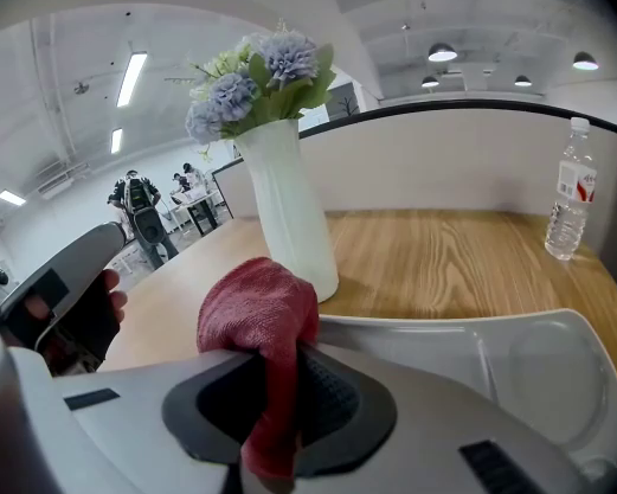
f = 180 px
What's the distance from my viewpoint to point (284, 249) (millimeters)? 215 millimeters from the camera.
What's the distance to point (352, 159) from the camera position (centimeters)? Estimated at 44.4 centimeters.
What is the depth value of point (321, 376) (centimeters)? Looks like 7.2 centimeters.
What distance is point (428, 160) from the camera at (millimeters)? 360 millimeters.
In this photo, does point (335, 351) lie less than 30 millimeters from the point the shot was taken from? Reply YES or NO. NO
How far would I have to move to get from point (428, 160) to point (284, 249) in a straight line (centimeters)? About 39.4 centimeters, straight-line.
